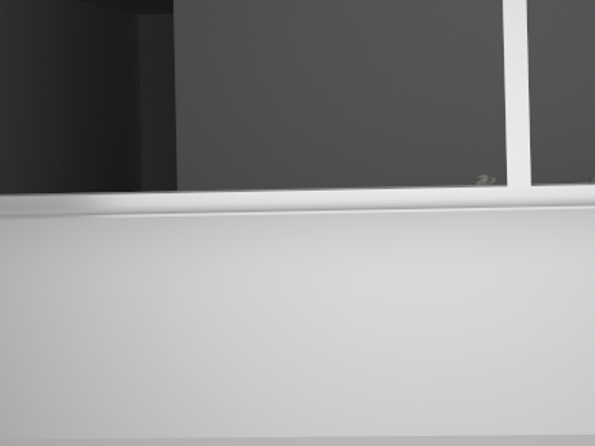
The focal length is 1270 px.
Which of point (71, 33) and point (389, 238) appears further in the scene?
point (71, 33)

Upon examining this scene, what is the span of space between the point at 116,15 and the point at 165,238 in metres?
9.05

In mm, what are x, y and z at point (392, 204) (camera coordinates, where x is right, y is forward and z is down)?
(324, 4371, -63)

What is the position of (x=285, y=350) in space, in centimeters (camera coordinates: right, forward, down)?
(-4, 480, 47)

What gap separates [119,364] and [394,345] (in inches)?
40.7

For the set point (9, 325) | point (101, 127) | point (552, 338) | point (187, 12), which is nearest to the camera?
point (552, 338)

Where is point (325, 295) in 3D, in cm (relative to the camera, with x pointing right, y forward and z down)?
(11, 476, 26)

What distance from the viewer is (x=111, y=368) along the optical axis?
4.90m

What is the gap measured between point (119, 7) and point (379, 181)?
446cm

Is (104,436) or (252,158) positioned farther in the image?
(252,158)

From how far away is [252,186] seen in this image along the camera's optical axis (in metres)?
10.2

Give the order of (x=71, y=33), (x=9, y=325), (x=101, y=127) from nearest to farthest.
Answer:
(x=9, y=325) < (x=71, y=33) < (x=101, y=127)

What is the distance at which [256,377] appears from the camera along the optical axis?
4828mm

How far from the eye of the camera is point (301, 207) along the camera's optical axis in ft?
14.5

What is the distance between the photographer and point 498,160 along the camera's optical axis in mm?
9918

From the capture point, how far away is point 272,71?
33.2ft

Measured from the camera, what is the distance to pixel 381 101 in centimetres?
1001

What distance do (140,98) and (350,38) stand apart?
4.91 m

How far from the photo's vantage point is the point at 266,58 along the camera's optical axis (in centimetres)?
1012

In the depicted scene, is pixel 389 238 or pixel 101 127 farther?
pixel 101 127

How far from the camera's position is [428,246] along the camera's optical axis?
15.4 ft

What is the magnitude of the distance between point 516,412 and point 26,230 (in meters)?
1.94

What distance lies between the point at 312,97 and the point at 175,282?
5421mm
